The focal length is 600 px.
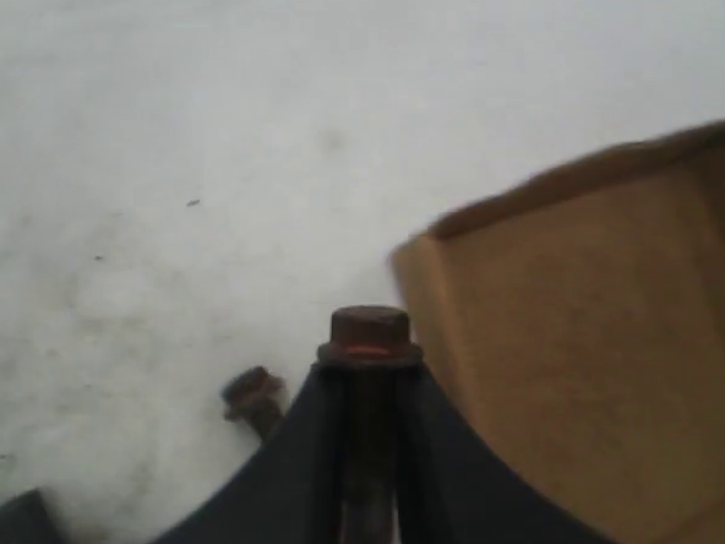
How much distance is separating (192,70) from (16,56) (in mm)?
45

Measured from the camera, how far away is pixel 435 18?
191mm

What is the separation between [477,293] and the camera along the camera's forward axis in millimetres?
199

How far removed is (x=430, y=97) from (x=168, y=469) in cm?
13.8

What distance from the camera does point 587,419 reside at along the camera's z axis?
209 mm

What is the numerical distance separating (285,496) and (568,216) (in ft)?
0.54

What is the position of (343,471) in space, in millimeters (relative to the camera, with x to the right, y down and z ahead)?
(-3, 34, 105)

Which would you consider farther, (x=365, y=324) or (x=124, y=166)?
(x=124, y=166)

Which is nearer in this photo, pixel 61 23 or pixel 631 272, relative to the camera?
pixel 61 23

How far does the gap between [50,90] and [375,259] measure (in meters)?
0.10

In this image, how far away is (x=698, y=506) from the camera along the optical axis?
22.0cm

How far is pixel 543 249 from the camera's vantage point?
206 mm

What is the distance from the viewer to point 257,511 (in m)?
0.07

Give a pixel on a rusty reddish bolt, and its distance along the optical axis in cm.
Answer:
[369, 330], 10.5 cm

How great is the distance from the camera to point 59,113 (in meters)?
0.16

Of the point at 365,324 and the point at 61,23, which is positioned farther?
the point at 61,23

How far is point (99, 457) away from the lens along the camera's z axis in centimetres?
17.3

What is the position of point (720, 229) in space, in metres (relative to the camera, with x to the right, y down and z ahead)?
(0.133, -0.016, 0.223)
